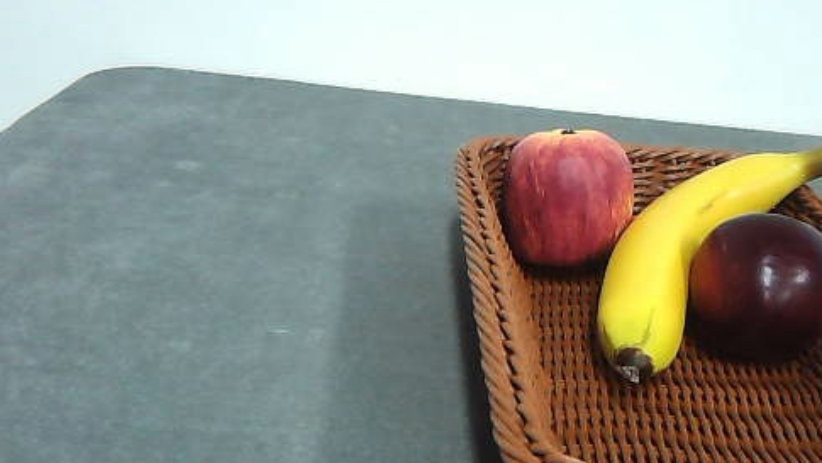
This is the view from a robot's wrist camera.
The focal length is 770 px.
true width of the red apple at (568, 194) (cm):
6.6
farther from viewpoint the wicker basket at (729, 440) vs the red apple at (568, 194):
red apple
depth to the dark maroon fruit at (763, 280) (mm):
334
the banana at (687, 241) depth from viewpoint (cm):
37.2
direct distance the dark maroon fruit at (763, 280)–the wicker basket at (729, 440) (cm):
7.2
